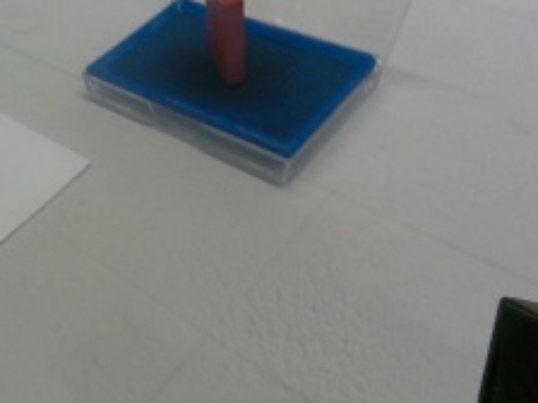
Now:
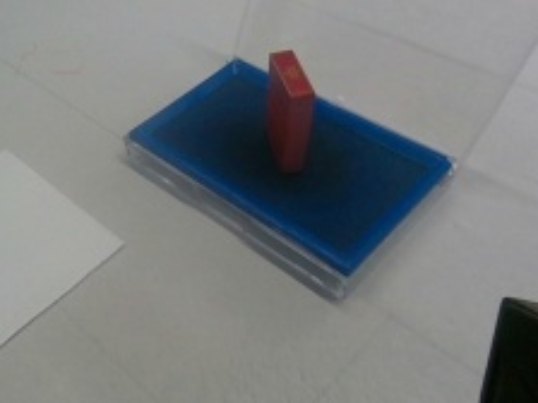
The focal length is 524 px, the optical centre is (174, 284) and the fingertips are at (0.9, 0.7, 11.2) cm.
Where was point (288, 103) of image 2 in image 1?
[221, 12]
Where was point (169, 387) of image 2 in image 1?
[139, 269]
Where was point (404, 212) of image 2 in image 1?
[336, 102]
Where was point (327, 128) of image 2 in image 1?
[264, 43]
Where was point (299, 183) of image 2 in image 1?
[242, 91]
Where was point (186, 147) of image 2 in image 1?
[140, 75]
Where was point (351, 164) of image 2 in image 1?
[287, 70]
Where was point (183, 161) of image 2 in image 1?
[139, 86]
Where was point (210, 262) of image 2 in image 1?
[169, 169]
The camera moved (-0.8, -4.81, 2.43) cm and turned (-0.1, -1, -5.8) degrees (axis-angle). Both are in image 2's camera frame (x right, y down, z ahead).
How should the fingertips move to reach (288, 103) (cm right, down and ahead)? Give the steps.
In image 1: (221, 12)
Lens distortion: small
Corrected for the turn = (221, 12) rotated by (0.1, 1, 5.8) degrees = (258, 17)
Shift in y = 17 - 103 = -86 px
Pixels from centre = 17 - 284 = -267 px
Depth = (focal length * move down - pixels from centre * move ahead) / shift = (524 * (-4.81) - (-267) * 2.43) / (-86) = (-2520.44 - (-648.81)) / (-86) = -1871.63 / (-86) = 21.8 cm
Right of the camera = (x - centre x) * depth / focal length = (288 - 174) * 21.8 / 524 = 4.7 cm
Down from the camera = (y - centre y) * depth / focal length = (103 - 284) * 21.8 / 524 = -7.5 cm
Offset = (right, down, depth) - fingertips = (4.7, -7.5, 21.8) - (0.9, 0.7, 11.2) = (3.8, -8.2, 10.6) cm
Between the fingers? no
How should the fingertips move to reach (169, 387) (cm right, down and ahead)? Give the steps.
In image 1: (139, 269)
Lens distortion: small
Corrected for the turn = (139, 269) rotated by (0.1, 1, 5.8) degrees = (150, 265)
Shift in y = 265 - 387 = -122 px
Pixels from centre = 265 - 284 = -19 px
Depth = (focal length * move down - pixels from centre * move ahead) / shift = (524 * (-4.81) - (-19) * 2.43) / (-122) = (-2520.44 - (-46.17)) / (-122) = -2474.27 / (-122) = 20.3 cm
Right of the camera = (x - centre x) * depth / focal length = (169 - 174) * 20.3 / 524 = -0.2 cm
Down from the camera = (y - centre y) * depth / focal length = (387 - 284) * 20.3 / 524 = 4.0 cm
Offset = (right, down, depth) - fingertips = (-0.2, 4.0, 20.3) - (0.9, 0.7, 11.2) = (-1.1, 3.3, 9.1) cm
Between the fingers? no
